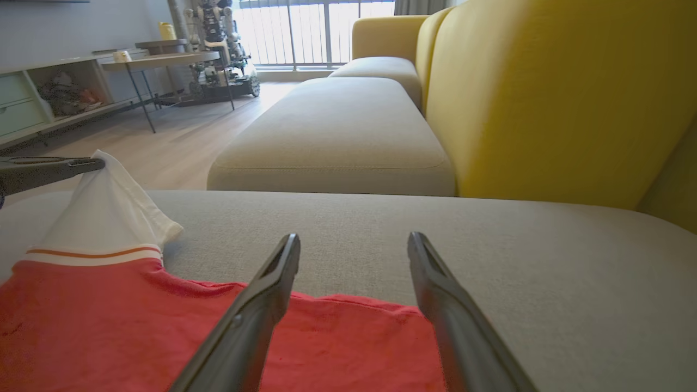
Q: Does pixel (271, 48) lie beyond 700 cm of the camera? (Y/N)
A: N
